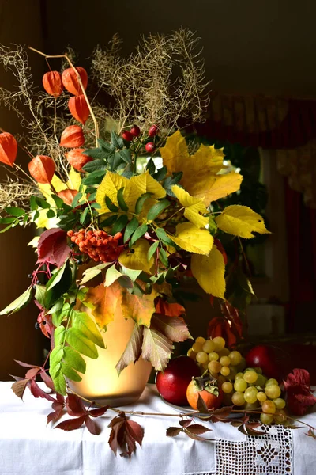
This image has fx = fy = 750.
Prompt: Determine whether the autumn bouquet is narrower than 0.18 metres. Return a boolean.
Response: false

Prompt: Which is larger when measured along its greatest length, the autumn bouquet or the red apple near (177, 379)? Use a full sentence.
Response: Comparing the autumn bouquet with the red apple near (177, 379) by longest dimension, the larger is the autumn bouquet.

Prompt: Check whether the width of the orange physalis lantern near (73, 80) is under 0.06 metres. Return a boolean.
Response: true

